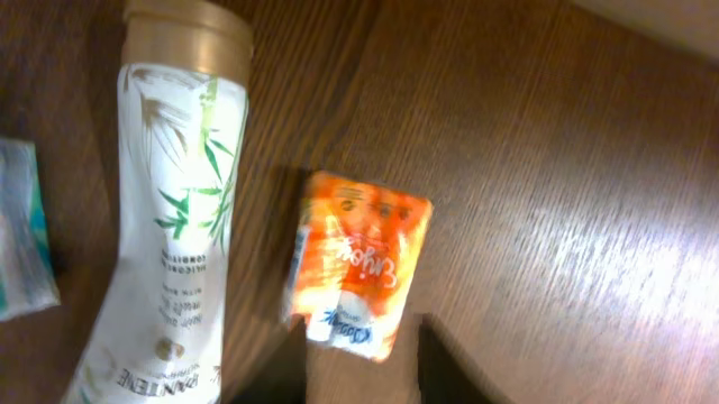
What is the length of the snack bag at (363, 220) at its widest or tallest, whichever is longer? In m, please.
My estimate is 0.07 m.
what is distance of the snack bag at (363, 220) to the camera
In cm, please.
Approximately 16 cm.
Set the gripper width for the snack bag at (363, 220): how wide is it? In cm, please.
My estimate is 5 cm.
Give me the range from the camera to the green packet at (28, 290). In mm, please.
Roughly 159 mm from the viewpoint.
